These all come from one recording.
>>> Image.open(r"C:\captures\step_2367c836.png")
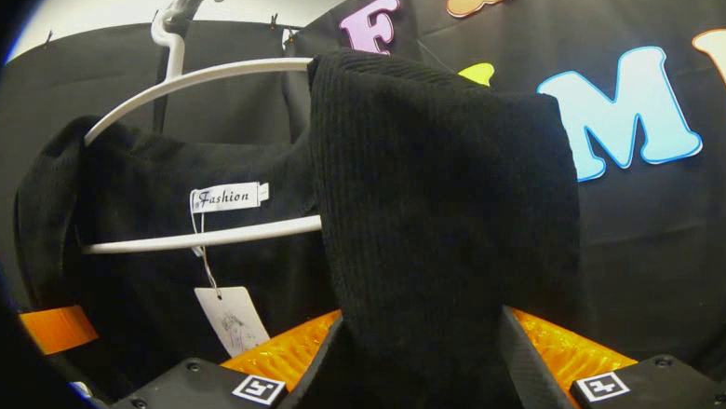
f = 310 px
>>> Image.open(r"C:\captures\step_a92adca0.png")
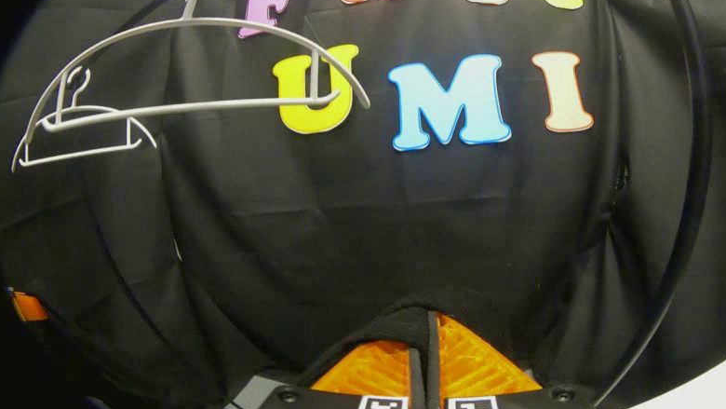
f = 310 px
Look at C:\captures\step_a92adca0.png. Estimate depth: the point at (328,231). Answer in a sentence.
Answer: The camera sees the point at (328,231) at a depth of 864 millimeters.
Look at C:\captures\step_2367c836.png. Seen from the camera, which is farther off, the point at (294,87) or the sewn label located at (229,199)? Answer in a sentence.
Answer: Between the point at (294,87) and the sewn label located at (229,199), the greater distance from the camera belongs to the point at (294,87).
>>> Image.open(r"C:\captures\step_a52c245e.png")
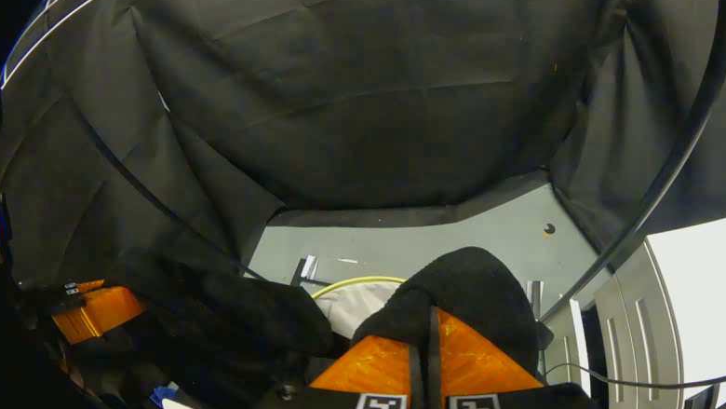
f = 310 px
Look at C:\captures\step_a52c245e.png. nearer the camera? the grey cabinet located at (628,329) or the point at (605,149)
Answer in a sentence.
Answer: Of the grey cabinet located at (628,329) and the point at (605,149), the one in front from the camera's view is the grey cabinet located at (628,329).
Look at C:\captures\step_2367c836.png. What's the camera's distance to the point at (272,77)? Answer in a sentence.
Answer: The distance from the camera to the point at (272,77) is 1203 millimeters.
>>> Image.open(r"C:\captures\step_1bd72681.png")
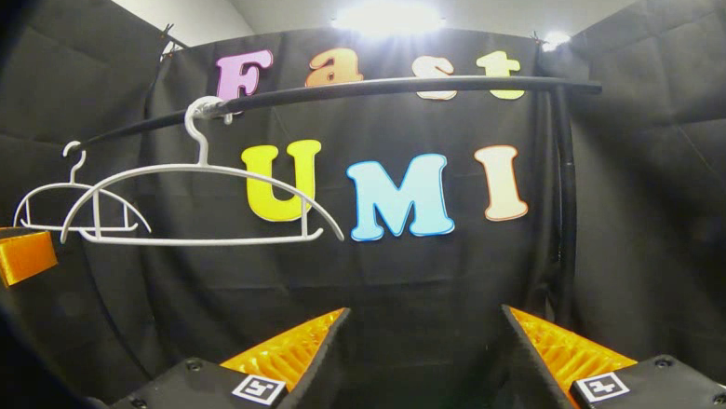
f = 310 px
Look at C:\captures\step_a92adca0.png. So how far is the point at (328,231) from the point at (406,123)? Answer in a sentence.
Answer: The direct distance between the point at (328,231) and the point at (406,123) works out to 416 millimeters.
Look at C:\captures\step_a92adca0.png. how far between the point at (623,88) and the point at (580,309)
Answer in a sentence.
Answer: The segment joining the point at (623,88) and the point at (580,309) has a length of 848 millimeters.
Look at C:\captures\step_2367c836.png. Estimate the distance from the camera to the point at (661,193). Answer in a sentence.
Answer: Seen from the camera, the point at (661,193) lies at a depth of 363 millimeters.
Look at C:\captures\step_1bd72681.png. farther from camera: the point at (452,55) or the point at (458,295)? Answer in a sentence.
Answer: Looking at the point at (452,55) and the point at (458,295), the one further back is the point at (452,55).
